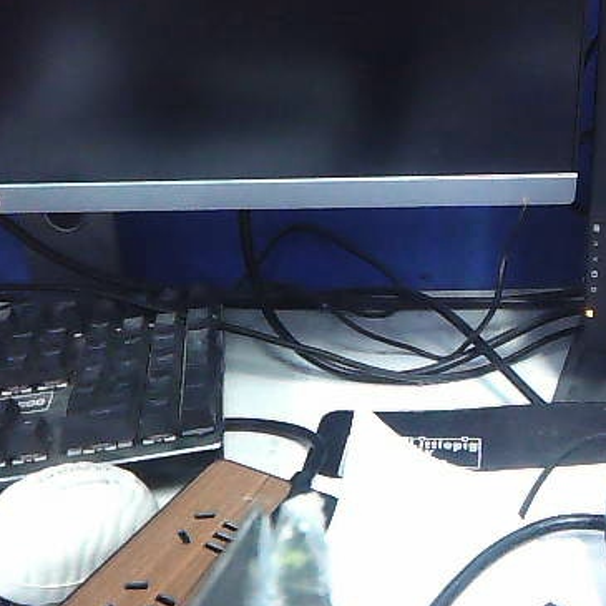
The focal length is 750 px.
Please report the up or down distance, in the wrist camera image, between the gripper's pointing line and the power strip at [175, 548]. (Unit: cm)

Down: 18.9 cm.

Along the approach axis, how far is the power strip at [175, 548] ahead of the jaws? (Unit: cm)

12.7 cm.

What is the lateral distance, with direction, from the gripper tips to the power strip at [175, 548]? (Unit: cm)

Left: 6.0 cm.

